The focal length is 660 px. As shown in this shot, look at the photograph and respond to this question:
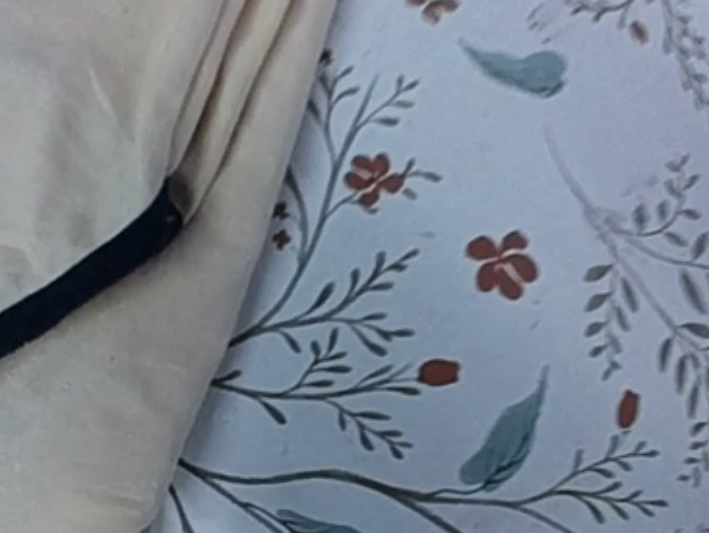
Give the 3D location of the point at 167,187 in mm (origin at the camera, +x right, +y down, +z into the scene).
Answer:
(-39, -17, 133)

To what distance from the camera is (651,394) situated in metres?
0.151

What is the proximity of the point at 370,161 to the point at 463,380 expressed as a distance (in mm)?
54

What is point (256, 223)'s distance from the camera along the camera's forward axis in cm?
14.3

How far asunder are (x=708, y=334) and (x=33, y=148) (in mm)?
174

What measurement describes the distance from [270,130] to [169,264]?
0.121 ft

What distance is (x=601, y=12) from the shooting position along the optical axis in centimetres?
16.0

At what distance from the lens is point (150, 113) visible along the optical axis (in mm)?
140

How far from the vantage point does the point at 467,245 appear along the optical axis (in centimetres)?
15.0

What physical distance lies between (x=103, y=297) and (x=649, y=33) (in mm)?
155

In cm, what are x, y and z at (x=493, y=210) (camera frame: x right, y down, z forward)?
(3.2, -1.3, 15.2)

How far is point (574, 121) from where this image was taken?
0.156 m

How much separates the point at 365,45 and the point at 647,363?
104 millimetres

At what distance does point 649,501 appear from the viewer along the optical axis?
0.148 meters

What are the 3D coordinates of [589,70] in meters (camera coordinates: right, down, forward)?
(0.060, -0.051, 0.158)

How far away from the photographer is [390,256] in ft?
0.488

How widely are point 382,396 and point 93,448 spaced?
0.067 m

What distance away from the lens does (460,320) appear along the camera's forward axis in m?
0.149
